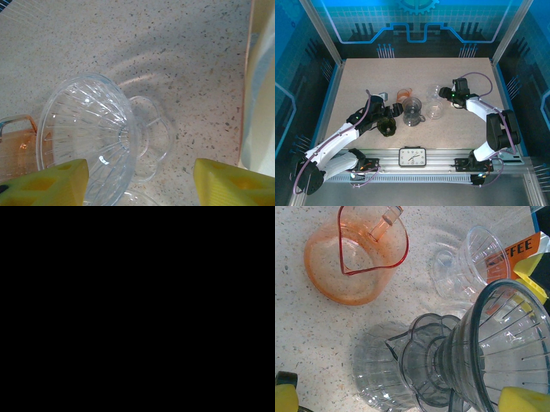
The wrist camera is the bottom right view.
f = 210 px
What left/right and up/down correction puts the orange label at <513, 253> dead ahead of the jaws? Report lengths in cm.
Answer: right 21.7 cm, up 1.3 cm
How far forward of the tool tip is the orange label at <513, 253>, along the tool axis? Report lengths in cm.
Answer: roughly 33.7 cm
